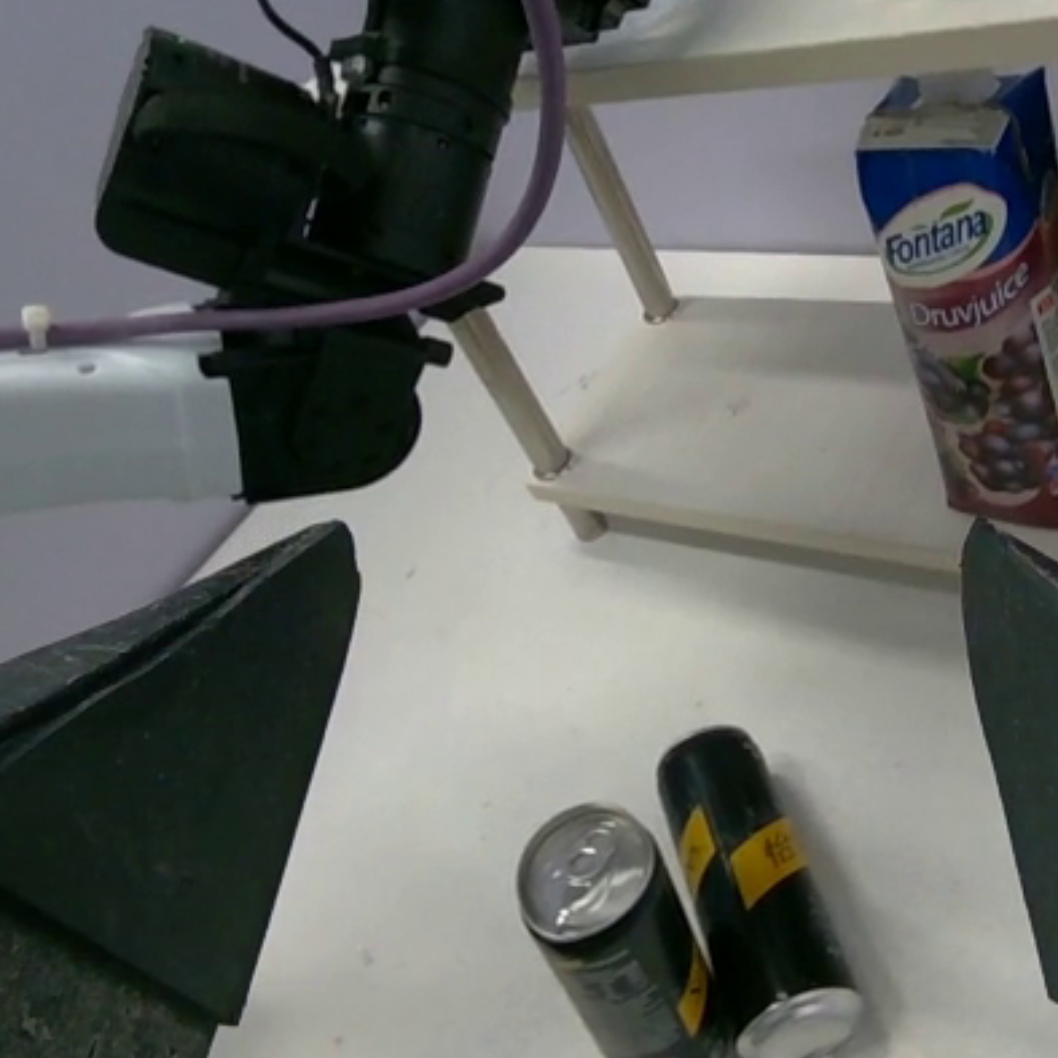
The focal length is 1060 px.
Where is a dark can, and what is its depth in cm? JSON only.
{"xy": [600, 903], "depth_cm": 38.4}
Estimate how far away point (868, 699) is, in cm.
57.4
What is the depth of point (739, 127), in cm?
84.6
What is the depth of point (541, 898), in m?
0.391
